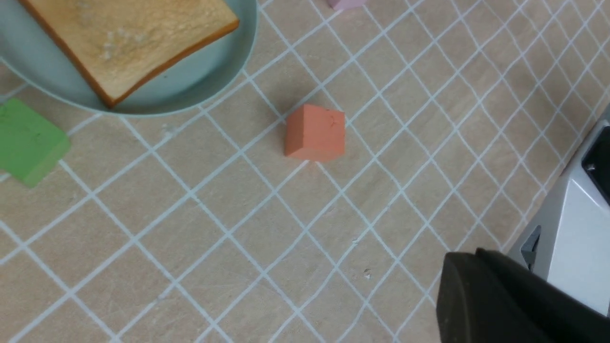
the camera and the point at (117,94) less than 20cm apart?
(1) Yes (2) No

2

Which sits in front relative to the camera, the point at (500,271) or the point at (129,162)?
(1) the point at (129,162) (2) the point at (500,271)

2

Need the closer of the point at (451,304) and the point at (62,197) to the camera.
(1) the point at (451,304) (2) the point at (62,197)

1

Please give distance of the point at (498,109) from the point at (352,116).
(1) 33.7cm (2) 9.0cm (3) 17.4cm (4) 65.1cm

3

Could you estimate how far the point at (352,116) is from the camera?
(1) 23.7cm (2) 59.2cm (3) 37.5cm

3

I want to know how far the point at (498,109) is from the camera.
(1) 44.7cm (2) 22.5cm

1

